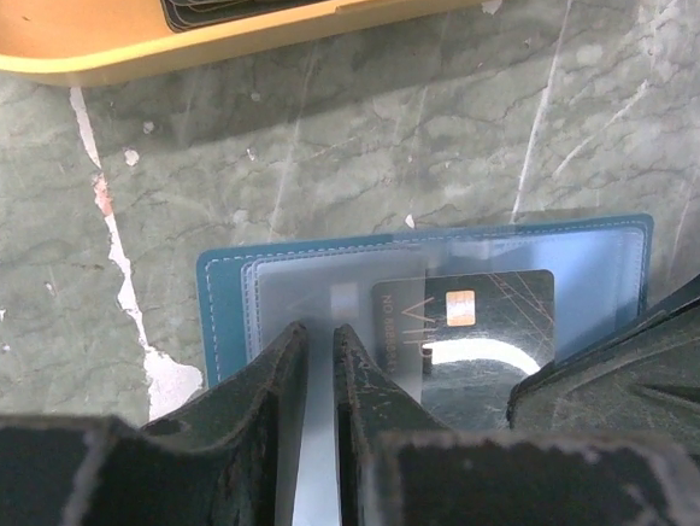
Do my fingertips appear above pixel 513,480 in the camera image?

Yes.

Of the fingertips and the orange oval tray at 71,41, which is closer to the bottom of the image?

The fingertips are nearer the bottom of the image than the orange oval tray at 71,41.

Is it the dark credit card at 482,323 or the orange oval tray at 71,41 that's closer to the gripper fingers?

Between the dark credit card at 482,323 and the orange oval tray at 71,41, my fingertips are closest to the dark credit card.

